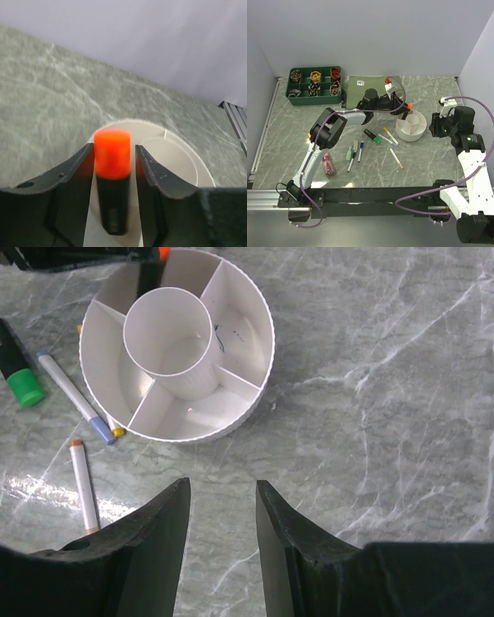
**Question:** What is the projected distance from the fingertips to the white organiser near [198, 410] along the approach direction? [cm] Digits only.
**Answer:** 14.4

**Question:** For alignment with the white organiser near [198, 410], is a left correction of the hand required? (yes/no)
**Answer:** yes

